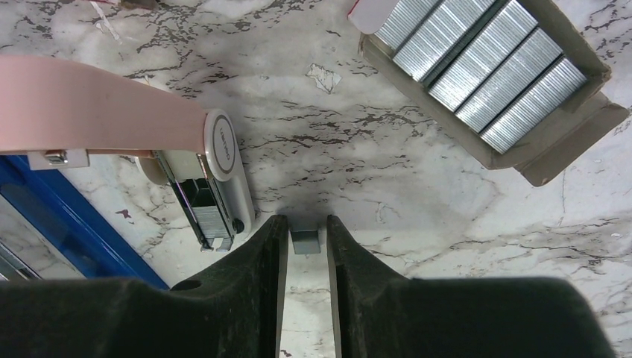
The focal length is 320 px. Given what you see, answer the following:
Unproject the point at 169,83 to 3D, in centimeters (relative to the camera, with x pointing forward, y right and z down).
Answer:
(11.8, -5.4, -3.6)

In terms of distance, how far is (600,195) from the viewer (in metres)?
0.136

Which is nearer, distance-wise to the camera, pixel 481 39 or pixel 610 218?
pixel 481 39

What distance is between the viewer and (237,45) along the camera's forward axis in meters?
0.110

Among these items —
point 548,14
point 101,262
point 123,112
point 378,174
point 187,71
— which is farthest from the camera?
point 101,262

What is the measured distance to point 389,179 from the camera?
0.137 metres

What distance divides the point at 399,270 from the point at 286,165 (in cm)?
8.3

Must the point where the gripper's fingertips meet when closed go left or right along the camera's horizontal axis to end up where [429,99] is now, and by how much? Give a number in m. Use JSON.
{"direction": "right", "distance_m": 0.042}

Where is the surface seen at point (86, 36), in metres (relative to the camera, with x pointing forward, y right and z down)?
(0.110, -0.080, -0.050)

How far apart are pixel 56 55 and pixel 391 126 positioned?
0.408 feet

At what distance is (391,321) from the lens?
0.105 feet

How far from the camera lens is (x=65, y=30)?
0.110 m

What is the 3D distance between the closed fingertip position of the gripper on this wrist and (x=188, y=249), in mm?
65

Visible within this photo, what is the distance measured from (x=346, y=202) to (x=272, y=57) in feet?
0.223

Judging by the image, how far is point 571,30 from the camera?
93 millimetres

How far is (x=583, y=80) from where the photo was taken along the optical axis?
0.342 feet

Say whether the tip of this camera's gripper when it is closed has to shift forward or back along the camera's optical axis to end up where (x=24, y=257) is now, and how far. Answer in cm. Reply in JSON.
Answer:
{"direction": "forward", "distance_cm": 2.5}

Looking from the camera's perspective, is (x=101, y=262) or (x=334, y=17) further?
(x=101, y=262)

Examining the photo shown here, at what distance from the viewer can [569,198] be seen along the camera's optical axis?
138mm

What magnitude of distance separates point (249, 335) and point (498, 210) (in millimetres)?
123

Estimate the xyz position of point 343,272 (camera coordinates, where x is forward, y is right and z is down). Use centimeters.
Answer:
(8.3, 0.7, 2.4)

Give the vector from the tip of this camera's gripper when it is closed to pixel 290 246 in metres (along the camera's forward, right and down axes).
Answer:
(0.010, -0.008, 0.014)

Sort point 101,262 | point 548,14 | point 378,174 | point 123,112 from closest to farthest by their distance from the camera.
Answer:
point 123,112
point 548,14
point 378,174
point 101,262

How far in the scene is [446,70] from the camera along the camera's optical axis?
0.106 metres

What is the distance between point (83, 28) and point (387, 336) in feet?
0.439

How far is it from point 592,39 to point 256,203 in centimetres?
13.7

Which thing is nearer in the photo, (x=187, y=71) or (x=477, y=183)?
(x=187, y=71)
